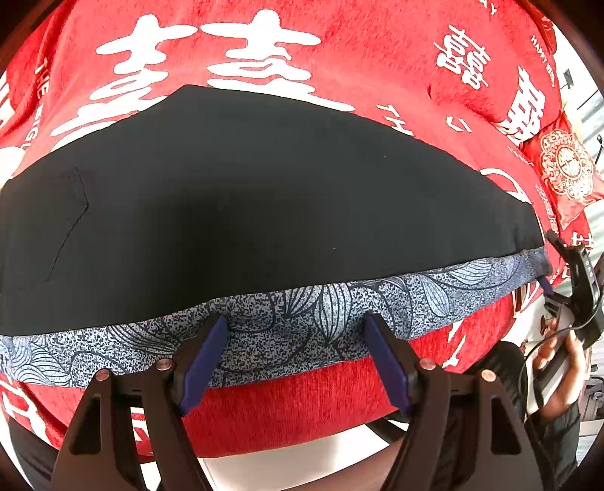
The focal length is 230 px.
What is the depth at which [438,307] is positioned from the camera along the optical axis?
5.70 inches

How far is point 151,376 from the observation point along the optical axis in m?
0.06

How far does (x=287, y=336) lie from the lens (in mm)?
117

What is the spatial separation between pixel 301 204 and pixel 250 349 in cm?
8.8

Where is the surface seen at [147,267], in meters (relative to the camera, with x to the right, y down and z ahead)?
(-0.080, 0.006, 0.107)

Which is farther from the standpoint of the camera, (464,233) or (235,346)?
(464,233)

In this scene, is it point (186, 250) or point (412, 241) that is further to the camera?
point (412, 241)

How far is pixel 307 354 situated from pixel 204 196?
0.11m

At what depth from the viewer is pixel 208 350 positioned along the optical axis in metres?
0.08

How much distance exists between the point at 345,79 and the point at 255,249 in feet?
0.98

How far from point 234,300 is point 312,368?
0.06m

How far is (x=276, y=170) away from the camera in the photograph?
14.2cm

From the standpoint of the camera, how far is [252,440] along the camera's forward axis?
123mm

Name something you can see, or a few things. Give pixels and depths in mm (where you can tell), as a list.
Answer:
- blue-grey leaf-patterned waistband (302, 314): 120 mm
- gold emblem (566, 166)
- black pants (245, 196): 132 mm

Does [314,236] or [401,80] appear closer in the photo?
[314,236]

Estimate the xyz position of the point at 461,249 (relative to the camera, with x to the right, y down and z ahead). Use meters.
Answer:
(0.142, -0.006, 0.164)

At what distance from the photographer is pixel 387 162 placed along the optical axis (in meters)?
0.17

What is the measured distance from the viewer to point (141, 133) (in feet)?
0.42
